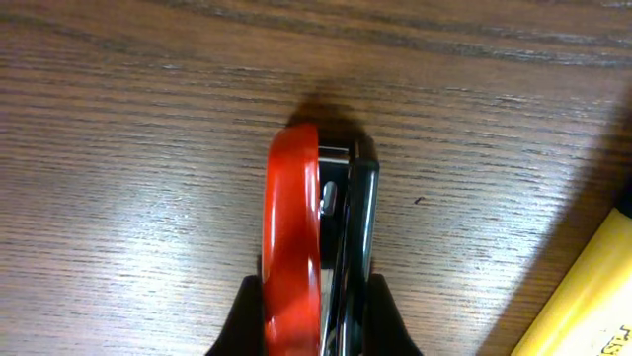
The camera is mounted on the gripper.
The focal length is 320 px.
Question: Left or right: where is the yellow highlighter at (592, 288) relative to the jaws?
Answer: Right, no doubt.

